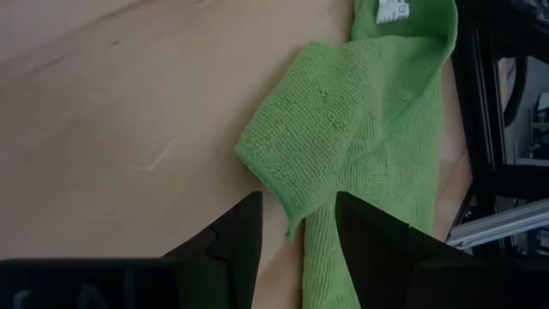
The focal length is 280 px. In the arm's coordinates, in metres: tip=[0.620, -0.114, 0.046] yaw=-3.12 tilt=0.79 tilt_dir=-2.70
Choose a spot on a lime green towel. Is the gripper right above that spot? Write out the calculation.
Lime green towel: at (341, 133)
Spot straight below the gripper: (276, 199)
Error right in the image ≈ 0.038 m
Error up in the image ≈ 0.028 m
Image right, in the arm's axes = (cos(yaw), sin(yaw)) = (cos(-3.12), sin(-3.12)) = (-1.000, -0.022)
Image up, in the arm's axes = (-sin(yaw), cos(yaw)) = (0.022, -1.000)
Move = error right * image right + error up * image up = 0.038 * (-1.000, -0.022) + 0.028 * (0.022, -1.000) = (-0.037, -0.029) m
Goal = tip + move = (0.620, -0.114) + (-0.037, -0.029) = (0.583, -0.143) m
Distance to move = sqrt((-0.037)^2 + (-0.029)^2) = 0.047 m
Lined up (within 0.02 m)? 0.047 >= 0.02, so no
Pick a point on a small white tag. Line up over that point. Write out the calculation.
Small white tag: at (388, 12)
Spot straight below the gripper: (276, 199)
Error right in the image ≈ 0.106 m
Error up in the image ≈ 0.112 m
Image right, in the arm's axes = (cos(yaw), sin(yaw)) = (cos(-3.12), sin(-3.12)) = (-1.000, -0.022)
Image up, in the arm's axes = (-sin(yaw), cos(yaw)) = (0.022, -1.000)
Move = error right * image right + error up * image up = 0.106 * (-1.000, -0.022) + 0.112 * (0.022, -1.000) = (-0.104, -0.114) m
Goal = tip + move = (0.620, -0.114) + (-0.104, -0.114) = (0.516, -0.228) m
Distance to move = sqrt((-0.104)^2 + (-0.114)^2) = 0.154 m
Lined up to begin with (within 0.02 m)? 0.154 >= 0.02, so no
